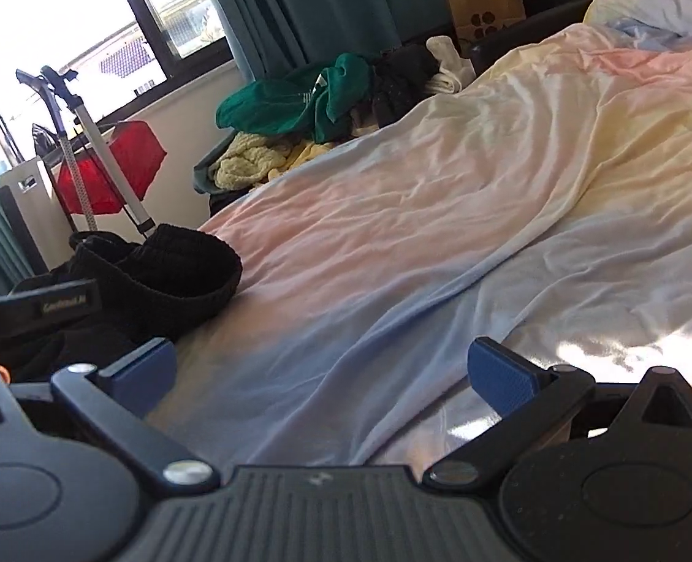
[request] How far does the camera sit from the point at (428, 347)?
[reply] ~34.5 cm
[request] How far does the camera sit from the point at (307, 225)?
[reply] ~60.2 cm
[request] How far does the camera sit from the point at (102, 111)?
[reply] ~174.5 cm
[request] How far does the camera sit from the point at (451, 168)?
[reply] ~58.0 cm
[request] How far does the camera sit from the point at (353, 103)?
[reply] ~137.0 cm
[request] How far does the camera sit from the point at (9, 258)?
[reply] ~160.9 cm
